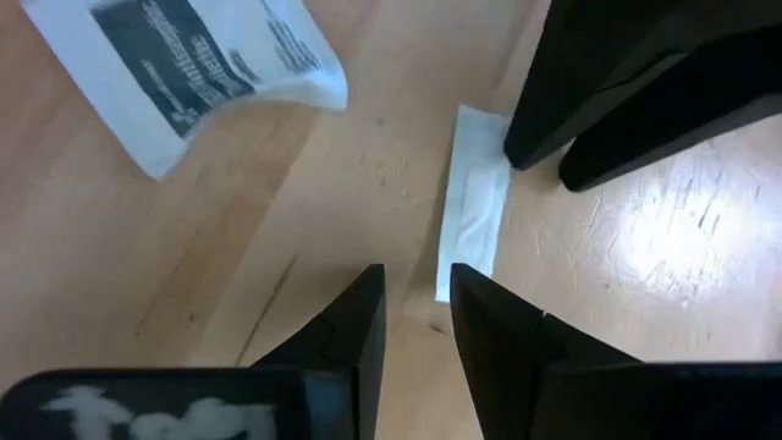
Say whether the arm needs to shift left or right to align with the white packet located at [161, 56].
Left.
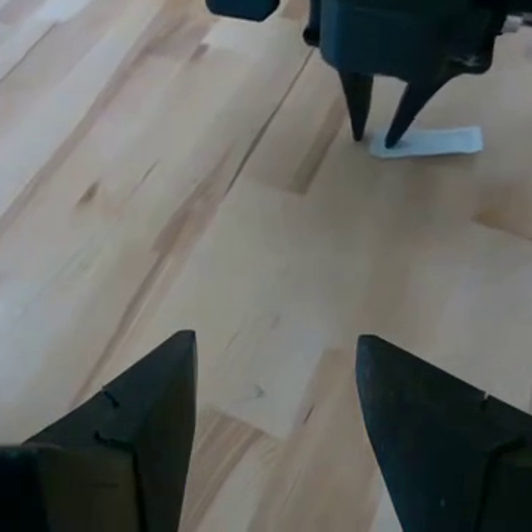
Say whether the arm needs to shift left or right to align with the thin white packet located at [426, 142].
Right.
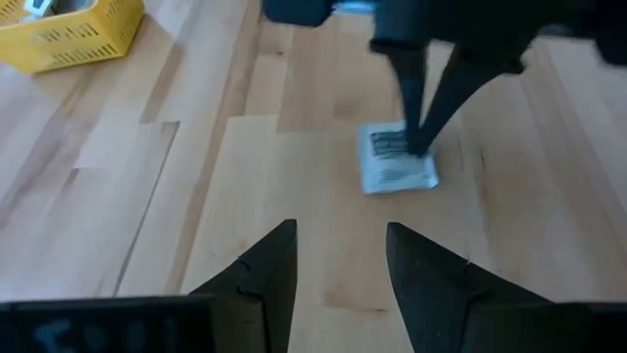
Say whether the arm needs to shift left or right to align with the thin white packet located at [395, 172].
Right.
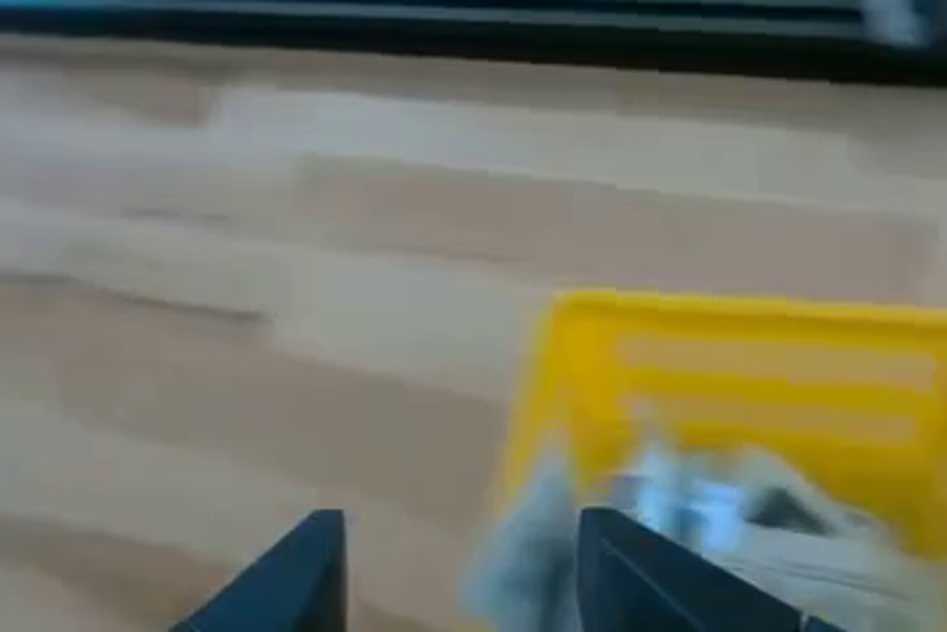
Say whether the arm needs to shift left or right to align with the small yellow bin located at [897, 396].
Right.
